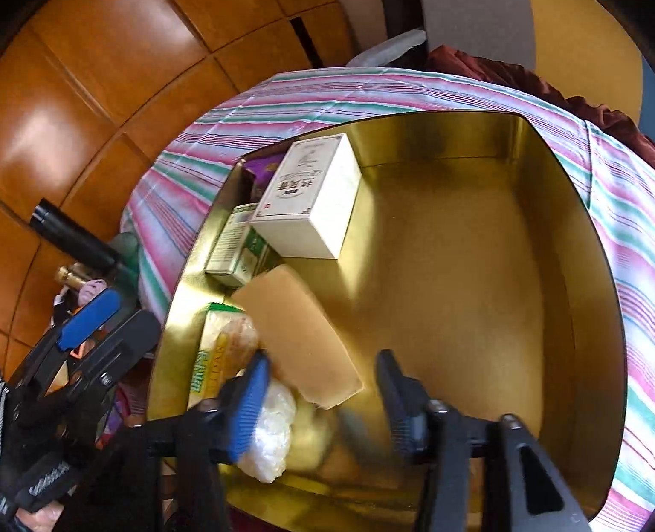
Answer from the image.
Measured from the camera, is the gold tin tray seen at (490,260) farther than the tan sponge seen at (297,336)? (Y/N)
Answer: Y
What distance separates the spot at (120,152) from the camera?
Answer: The depth is 0.52 m.
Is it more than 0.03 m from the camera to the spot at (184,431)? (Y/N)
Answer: Y
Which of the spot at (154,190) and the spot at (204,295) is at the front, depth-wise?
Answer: The spot at (204,295) is nearer the lens.
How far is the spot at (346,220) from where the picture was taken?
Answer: I'd estimate 0.21 m.
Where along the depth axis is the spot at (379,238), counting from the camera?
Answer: Looks like 0.20 m.
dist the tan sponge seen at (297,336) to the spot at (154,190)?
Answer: approx 0.53 m
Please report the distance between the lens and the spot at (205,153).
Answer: It's 0.44 m away.
